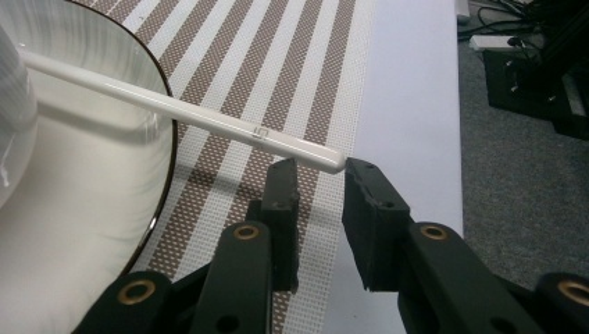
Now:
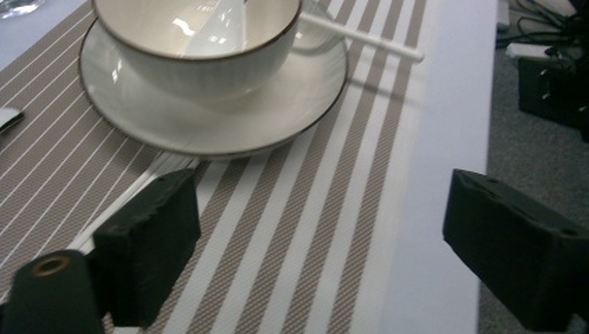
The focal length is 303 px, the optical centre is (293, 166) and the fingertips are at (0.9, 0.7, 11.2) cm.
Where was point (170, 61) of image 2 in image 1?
out of view
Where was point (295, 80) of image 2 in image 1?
[95, 195]
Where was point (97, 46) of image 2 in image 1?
out of view
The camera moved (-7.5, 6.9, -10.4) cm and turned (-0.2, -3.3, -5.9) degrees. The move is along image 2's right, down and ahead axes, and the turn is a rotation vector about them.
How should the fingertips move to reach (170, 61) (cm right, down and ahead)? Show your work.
Same point in image 1: out of view, so can't triangulate
Depth by eye ≈ 14.5 cm
Right of the camera = (x − centre x) × depth / focal length = (170 − 293) × 14.5 / 303 = -5.9 cm
Down from the camera = (y − centre y) × depth / focal length = (61 − 166) × 14.5 / 303 = -5.0 cm
From the fingertips = (right, down, depth) − fingertips = (-5.9, -5.0, 14.5) − (0.9, 0.7, 11.2) = (-6.8, -5.7, 3.3) cm
If I closed now, would that point be between the fingertips? no
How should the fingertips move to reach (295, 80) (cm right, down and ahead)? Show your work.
Same point in image 1: (95, 195)
Lens distortion: small
Without the rotation = (95, 195) rotated by (0.2, 3.3, 5.9) degrees = (117, 174)
Shift in x = 117 − 295 = -178 px
Pixels from centre = 117 − 293 = -176 px
Depth = (focal length × move right − pixels from centre × move ahead) / shift = (303 × (-7.5) − (-176) × (-10.4)) / (-178) = (-2272.5 − 1830.4) / (-178) = -4102.9 / (-178) = 23.0 cm
Right of the camera = (x − centre x) × depth / focal length = (295 − 293) × 23.0 / 303 = 0.2 cm
Down from the camera = (y − centre y) × depth / focal length = (80 − 166) × 23.0 / 303 = -6.5 cm
From the fingertips = (right, down, depth) − fingertips = (0.2, -6.5, 23.0) − (0.9, 0.7, 11.2) = (-0.7, -7.2, 11.8) cm
If I closed now, would that point be between the fingertips? no
